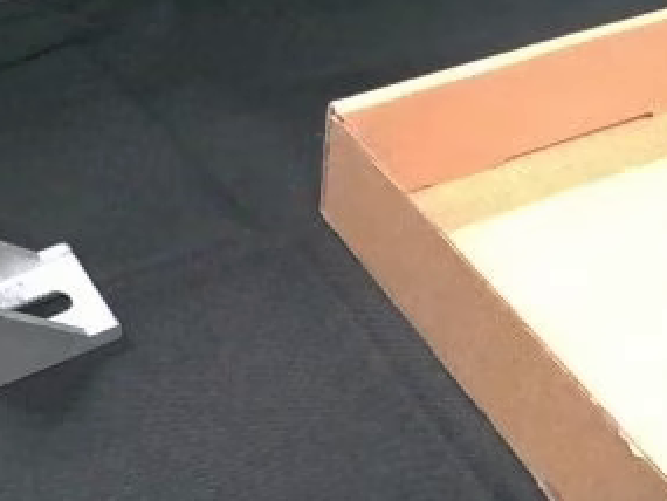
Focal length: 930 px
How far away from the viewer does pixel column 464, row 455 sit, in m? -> 0.233 m
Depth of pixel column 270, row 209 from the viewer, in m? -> 0.297 m
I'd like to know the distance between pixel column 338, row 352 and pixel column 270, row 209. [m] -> 0.063 m
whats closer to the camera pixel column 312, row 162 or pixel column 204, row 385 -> pixel column 204, row 385
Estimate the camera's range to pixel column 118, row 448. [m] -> 0.224 m
